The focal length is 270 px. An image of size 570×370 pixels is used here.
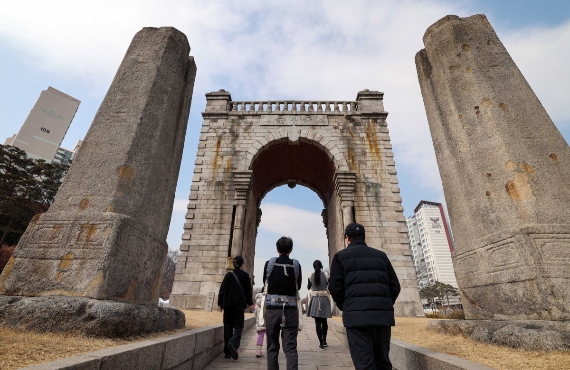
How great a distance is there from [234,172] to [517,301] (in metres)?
10.4

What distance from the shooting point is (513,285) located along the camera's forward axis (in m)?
3.06

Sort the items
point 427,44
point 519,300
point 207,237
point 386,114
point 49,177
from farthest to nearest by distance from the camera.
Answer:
point 49,177 → point 386,114 → point 207,237 → point 427,44 → point 519,300

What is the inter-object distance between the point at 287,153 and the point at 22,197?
2032 centimetres

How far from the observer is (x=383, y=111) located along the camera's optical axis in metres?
13.8

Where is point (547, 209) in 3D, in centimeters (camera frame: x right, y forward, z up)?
(301, 312, -29)

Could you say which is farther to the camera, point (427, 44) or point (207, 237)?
point (207, 237)

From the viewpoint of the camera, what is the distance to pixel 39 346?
6.47 ft

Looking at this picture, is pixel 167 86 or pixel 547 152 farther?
pixel 167 86

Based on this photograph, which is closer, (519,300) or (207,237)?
(519,300)

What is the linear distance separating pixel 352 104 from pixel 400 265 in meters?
8.44

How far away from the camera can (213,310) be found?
1011 centimetres

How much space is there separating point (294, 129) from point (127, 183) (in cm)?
1065

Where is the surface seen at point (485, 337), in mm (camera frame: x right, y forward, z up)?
(2190, 2967, -1661)

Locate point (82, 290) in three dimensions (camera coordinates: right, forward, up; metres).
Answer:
(-1.99, 2.67, -1.03)

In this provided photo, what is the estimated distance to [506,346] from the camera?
2.69 meters

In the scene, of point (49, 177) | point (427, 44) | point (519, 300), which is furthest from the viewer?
point (49, 177)

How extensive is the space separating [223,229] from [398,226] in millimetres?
7366

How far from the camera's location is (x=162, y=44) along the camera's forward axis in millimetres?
4445

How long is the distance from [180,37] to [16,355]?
15.7 ft

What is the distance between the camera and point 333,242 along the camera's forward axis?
1424 centimetres

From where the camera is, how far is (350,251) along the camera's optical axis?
2.77 meters

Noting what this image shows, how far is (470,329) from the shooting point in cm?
329
